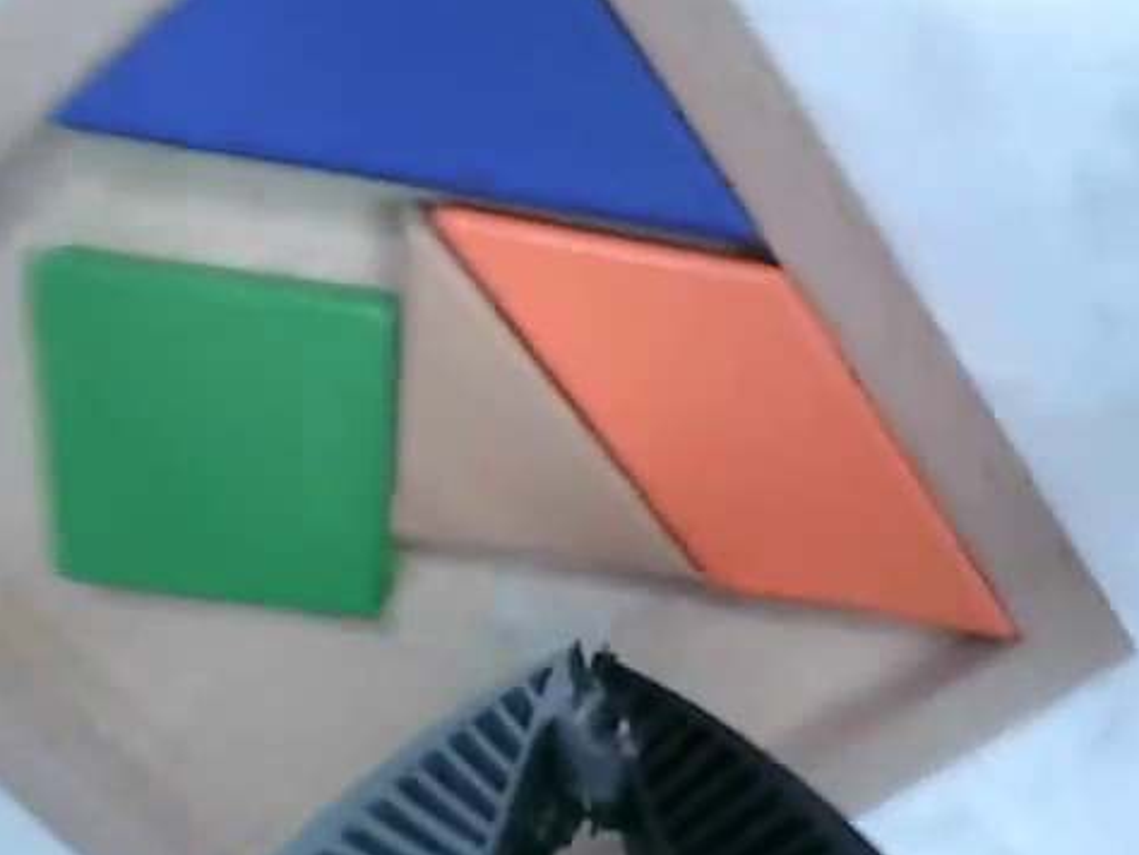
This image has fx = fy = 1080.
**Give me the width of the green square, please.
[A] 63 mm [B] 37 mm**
B

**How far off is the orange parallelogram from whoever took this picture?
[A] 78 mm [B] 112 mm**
B

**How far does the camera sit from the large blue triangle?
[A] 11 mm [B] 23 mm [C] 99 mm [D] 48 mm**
C

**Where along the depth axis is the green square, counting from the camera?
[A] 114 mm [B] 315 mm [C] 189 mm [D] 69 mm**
A

